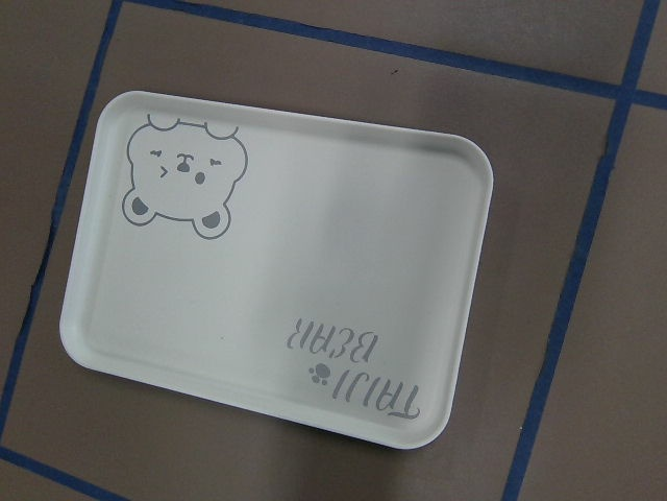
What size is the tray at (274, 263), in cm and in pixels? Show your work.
Actual size ≈ 30.9 cm
Edges: (78, 227), (470, 300)
Apparent size = √((470 - 78)² + (300 - 227)²) = 399 px
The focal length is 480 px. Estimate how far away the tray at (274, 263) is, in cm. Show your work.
Depth = focal length × actual size / apparent size = 480 × 30.9 / 399 = 37.2 cm
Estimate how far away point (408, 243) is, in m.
0.349
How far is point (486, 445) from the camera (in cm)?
33.6
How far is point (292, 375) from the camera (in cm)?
36.1
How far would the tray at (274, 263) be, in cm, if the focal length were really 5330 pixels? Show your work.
Depth = focal length × actual size / apparent size = 5330 × 30.9 / 399 = 412.8 cm
